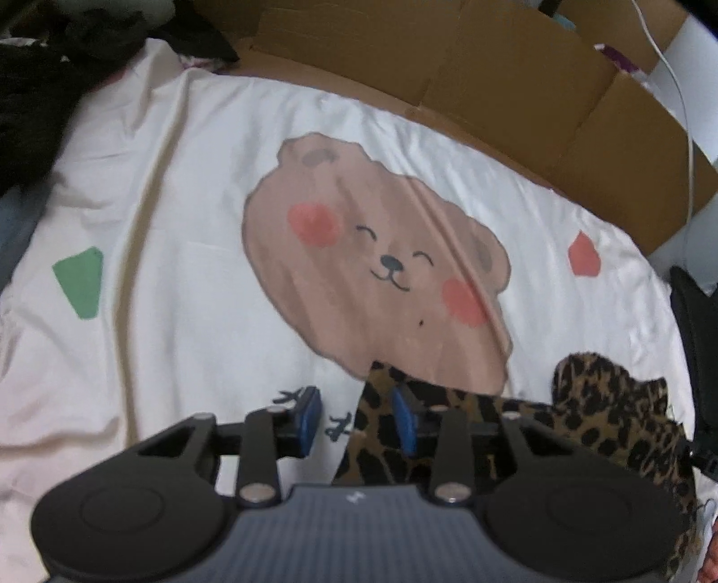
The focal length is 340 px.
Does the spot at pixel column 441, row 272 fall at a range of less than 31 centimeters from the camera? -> Yes
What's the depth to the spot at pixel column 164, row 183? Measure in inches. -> 7.6 inches
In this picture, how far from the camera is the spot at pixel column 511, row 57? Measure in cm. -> 28.8 centimeters
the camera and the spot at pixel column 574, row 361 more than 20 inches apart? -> No
